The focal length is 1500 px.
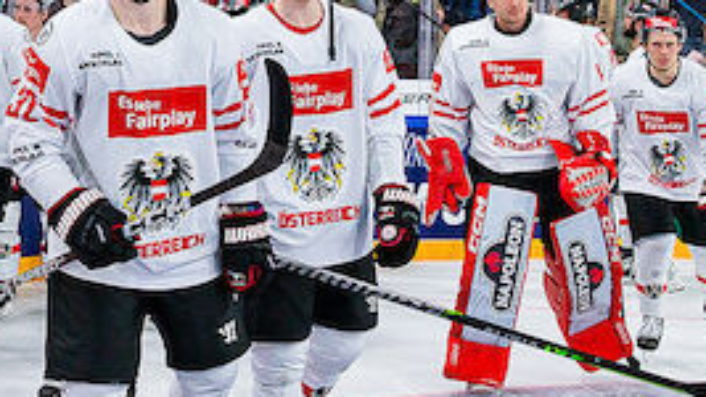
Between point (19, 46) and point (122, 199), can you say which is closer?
point (122, 199)

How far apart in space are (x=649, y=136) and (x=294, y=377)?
13.4 feet

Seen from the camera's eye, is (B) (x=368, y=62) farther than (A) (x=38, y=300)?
No

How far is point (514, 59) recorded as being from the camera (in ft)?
20.3

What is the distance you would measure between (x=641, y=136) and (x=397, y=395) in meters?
2.35

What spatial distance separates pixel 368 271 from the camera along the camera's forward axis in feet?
15.8

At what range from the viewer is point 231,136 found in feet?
12.4

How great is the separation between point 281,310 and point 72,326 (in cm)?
79

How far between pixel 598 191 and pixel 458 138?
622mm

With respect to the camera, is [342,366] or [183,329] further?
[342,366]

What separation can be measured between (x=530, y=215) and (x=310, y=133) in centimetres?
182

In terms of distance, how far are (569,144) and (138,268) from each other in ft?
9.82

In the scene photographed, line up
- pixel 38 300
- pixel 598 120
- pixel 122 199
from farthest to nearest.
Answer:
pixel 38 300
pixel 598 120
pixel 122 199

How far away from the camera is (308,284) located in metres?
4.33

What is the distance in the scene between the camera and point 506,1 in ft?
20.4

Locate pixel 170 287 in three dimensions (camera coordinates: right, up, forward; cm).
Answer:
(-45, -22, 368)

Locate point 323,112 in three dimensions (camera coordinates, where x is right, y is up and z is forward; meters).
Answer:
(-0.09, 0.27, 4.67)

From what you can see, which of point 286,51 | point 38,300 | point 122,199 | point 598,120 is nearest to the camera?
point 122,199

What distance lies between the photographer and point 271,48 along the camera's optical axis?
4545 mm

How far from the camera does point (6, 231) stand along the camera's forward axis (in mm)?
7403

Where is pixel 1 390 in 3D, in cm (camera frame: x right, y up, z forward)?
(-146, -80, 613)

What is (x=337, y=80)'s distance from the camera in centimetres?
466

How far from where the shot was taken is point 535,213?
6.28 meters
